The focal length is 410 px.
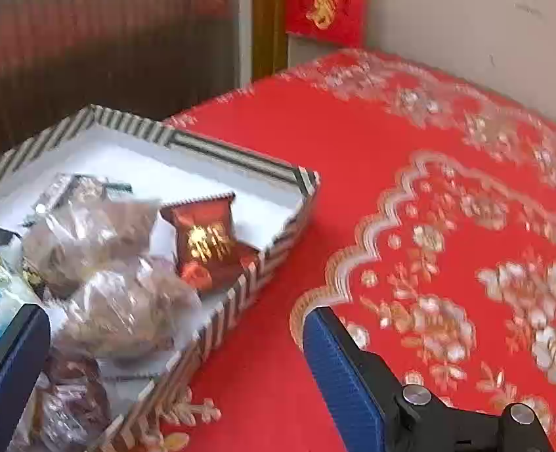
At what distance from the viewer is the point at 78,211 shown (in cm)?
18.9

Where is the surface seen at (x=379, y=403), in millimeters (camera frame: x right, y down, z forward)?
(23, 37, 79)

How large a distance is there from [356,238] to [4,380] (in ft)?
0.811

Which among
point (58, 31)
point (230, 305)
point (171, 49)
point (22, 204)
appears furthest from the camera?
point (171, 49)

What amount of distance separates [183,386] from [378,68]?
557 mm

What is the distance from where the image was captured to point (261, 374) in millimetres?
201

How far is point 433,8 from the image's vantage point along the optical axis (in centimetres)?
58.8

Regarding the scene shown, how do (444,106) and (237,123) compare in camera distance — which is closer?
(237,123)

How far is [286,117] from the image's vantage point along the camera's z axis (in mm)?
424

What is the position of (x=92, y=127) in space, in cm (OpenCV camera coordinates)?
(-17.0, -9.3, 34.1)

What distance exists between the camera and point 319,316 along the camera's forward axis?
0.114m

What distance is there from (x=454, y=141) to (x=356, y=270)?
0.254 meters

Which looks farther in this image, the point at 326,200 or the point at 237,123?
the point at 237,123

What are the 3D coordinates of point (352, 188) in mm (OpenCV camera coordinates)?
(63, -30, 335)

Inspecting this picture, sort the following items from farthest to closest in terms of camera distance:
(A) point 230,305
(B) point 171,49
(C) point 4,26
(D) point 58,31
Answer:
(B) point 171,49 → (D) point 58,31 → (C) point 4,26 → (A) point 230,305

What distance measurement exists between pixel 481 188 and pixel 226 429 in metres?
0.318

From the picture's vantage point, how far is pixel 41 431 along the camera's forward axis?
0.437 feet

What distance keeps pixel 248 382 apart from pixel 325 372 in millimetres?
103

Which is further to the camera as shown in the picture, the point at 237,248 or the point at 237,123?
the point at 237,123

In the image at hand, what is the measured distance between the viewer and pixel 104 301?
160mm

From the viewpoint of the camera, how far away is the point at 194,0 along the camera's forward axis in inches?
24.11

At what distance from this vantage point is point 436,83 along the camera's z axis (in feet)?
1.887

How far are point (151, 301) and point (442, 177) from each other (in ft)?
0.986
